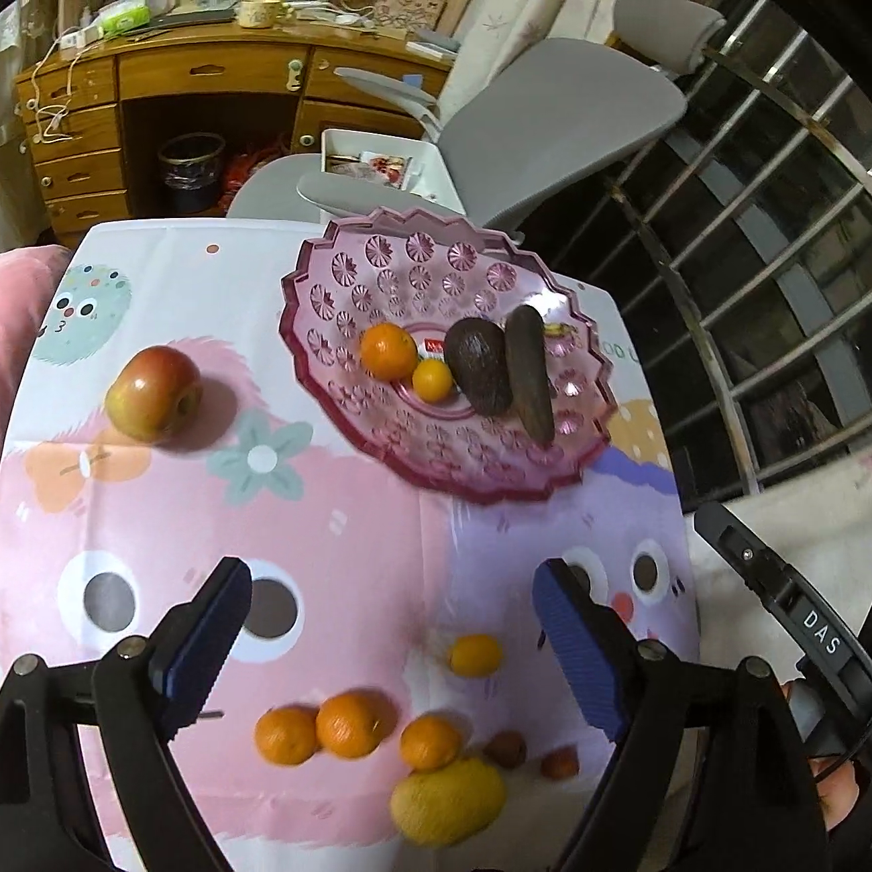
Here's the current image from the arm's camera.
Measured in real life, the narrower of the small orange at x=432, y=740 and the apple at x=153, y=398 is the small orange.
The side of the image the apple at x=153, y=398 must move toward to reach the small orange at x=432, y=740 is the right.
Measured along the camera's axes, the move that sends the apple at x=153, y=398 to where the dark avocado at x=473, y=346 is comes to 0.211 m right, 0.049 m up and 0.085 m forward.
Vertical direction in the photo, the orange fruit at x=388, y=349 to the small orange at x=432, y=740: down.
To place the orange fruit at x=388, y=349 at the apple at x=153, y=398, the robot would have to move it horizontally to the left in the image.
